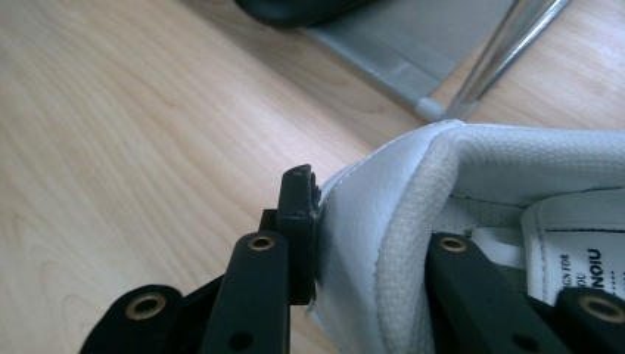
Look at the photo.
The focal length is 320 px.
**Question:** In this picture, how far from the camera is the surface at (x=143, y=22), in centimetres? Number only.
**Answer:** 27.1

**Question:** How far away does the surface at (x=64, y=254) sit from the point where this was shot, in centimetres? Number only.
**Answer:** 20.6

**Question:** The surface at (x=61, y=316) — depth, in centimetres? Number only.
**Answer:** 19.2

**Question:** Estimate, in the real 3D scene, the distance from the surface at (x=210, y=96) to the surface at (x=31, y=59). In centimetres, please. Number only.
**Answer:** 17.1

**Question:** How far does the camera sit from the surface at (x=210, y=96), in centimetres? Number only.
**Answer:** 23.6

**Question:** Please estimate how far the surface at (x=61, y=316) lies from the surface at (x=491, y=70). In centimetres, please. Number only.
**Answer:** 27.3

**Question:** is the surface at (x=273, y=332) more distant from the lens than the surface at (x=31, y=59)
Yes or no?
**Answer:** No

**Question:** Give me the depth of the surface at (x=491, y=70). In centimetres, please. Number only.
**Answer:** 14.7

